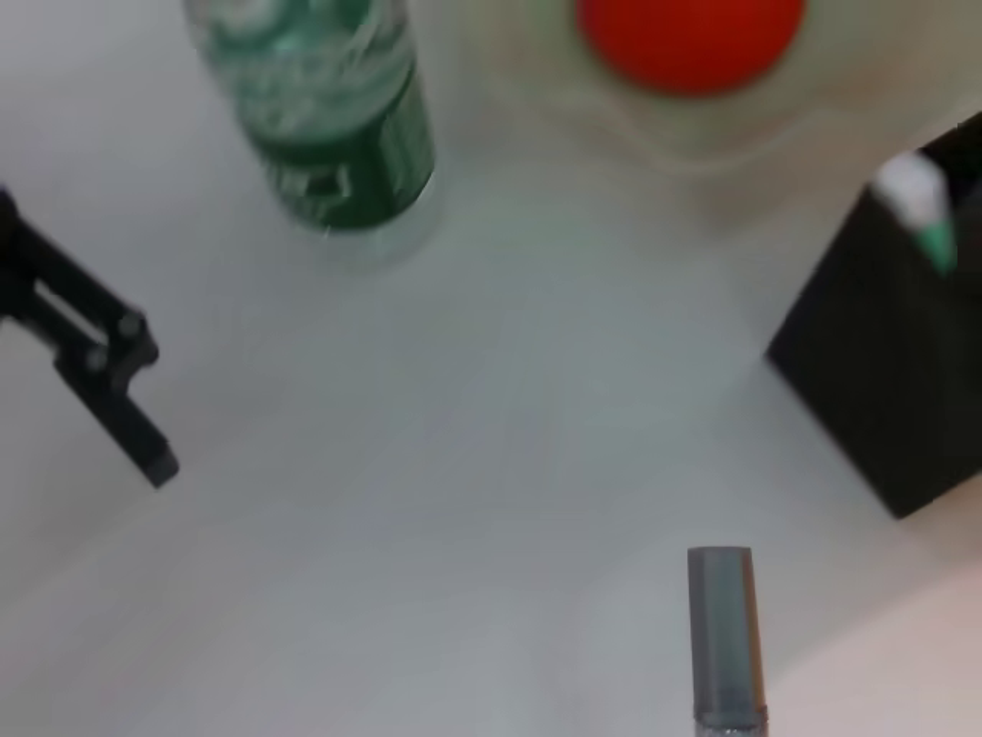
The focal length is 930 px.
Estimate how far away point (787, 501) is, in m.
0.31
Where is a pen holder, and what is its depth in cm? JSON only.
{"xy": [878, 346], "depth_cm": 26.2}
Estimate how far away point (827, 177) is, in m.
0.34
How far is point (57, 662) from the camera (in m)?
0.30
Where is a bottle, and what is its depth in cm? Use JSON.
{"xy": [318, 76], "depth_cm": 25.4}
